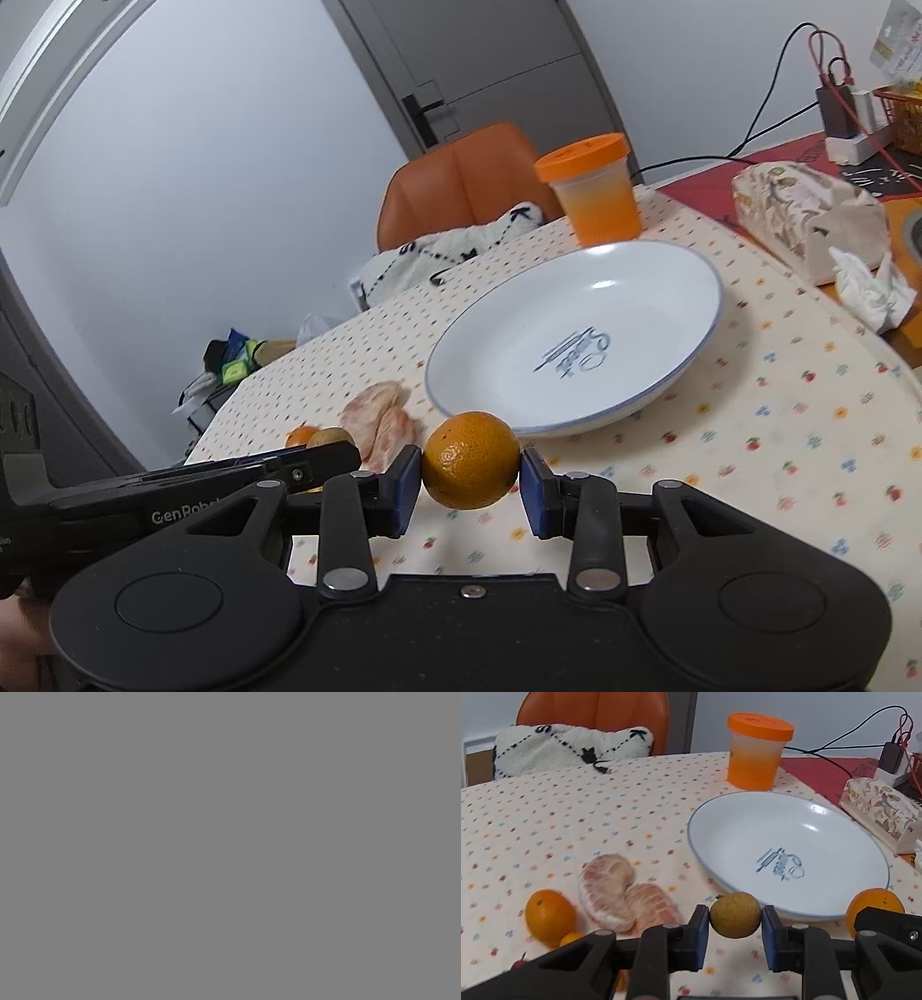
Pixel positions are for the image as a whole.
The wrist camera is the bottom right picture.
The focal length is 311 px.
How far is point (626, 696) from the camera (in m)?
0.823
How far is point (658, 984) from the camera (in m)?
0.068
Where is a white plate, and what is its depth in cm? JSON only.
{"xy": [740, 828], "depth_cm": 35.8}
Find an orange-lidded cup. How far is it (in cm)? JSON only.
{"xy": [759, 750], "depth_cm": 45.0}
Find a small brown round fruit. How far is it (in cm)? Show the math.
Pixel: (735, 915)
Endpoints: (735, 892), (735, 939)
Span in pixels = 939 - 892 = 47 px
Physical span ≈ 2.3 cm
Distance = focal length * physical span / span in pixels = 311 * 2.3 / 47 = 15.2 cm
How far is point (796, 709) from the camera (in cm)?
115.9
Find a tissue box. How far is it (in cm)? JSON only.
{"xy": [886, 811], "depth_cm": 40.2}
